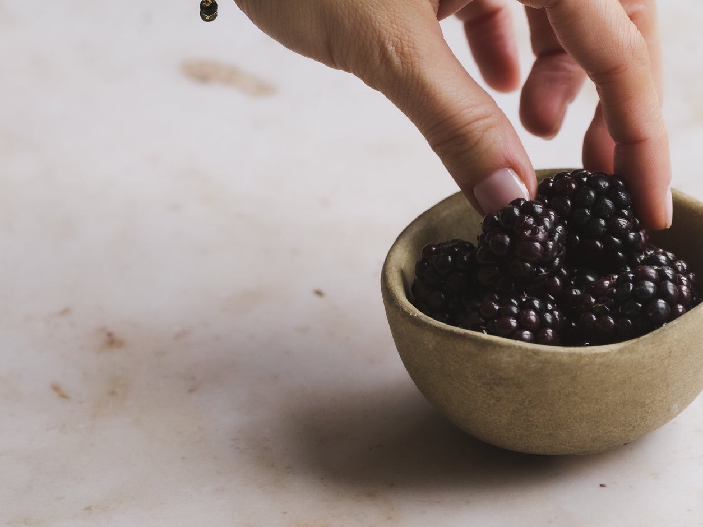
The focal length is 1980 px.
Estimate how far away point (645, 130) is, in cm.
56.8
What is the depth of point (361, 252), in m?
0.647
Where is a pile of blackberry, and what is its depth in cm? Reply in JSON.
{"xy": [557, 269], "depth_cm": 53.9}
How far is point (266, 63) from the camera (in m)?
0.750
